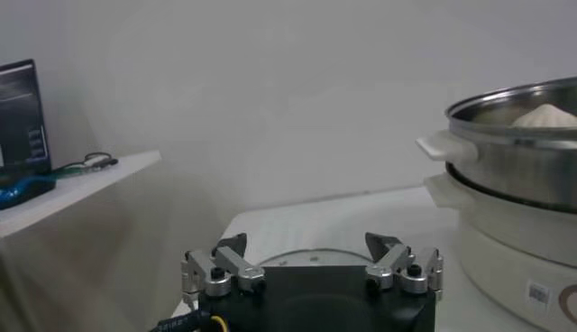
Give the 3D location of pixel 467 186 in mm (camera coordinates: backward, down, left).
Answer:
(-324, 19, -194)

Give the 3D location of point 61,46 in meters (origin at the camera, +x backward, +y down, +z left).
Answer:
(-0.709, -0.296, 0.556)

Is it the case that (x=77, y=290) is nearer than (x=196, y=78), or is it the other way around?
(x=196, y=78)

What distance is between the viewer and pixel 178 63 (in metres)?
0.688

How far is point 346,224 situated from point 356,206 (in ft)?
0.261

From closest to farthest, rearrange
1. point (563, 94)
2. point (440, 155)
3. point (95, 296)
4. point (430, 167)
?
point (440, 155)
point (563, 94)
point (430, 167)
point (95, 296)

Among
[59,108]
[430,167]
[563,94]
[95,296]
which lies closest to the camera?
[563,94]

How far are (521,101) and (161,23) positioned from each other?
2.336ft

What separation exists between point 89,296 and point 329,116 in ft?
3.040

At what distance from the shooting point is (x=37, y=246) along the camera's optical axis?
2.928ft

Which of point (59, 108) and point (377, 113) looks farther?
point (59, 108)

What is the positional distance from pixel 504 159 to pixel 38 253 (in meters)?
1.191

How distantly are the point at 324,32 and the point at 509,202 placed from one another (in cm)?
50.0

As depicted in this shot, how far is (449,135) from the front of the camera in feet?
1.134

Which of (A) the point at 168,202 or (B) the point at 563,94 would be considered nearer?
(B) the point at 563,94

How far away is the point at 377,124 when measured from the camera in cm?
67.6

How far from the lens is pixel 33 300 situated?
0.959 m

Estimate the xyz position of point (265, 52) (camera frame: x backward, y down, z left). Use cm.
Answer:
(-65.9, -25.8, 5.8)

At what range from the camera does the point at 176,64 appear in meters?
0.690

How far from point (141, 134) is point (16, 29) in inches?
14.87

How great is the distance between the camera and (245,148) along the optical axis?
0.728 meters

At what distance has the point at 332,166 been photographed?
716 mm

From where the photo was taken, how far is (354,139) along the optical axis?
2.268ft
